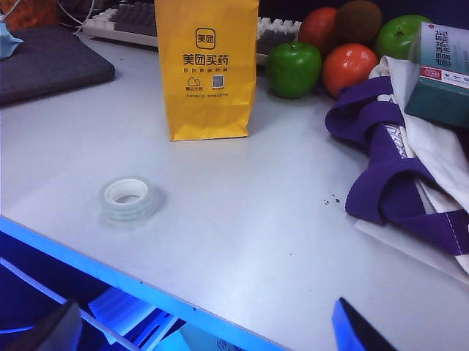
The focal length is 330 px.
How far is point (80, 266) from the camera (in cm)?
25.6
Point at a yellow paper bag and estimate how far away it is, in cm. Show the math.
Location: (207, 66)
Opposite edges: (161, 70), (255, 70)
Size in pixels = 255 - 161 = 94 px
Actual size ≈ 9.7 cm
Distance = focal length × actual size / size in pixels = 330 × 9.7 / 94 = 34.1 cm
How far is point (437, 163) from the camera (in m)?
0.294
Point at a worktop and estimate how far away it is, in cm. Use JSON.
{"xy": [278, 241], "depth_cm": 27.8}
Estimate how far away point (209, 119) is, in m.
0.385
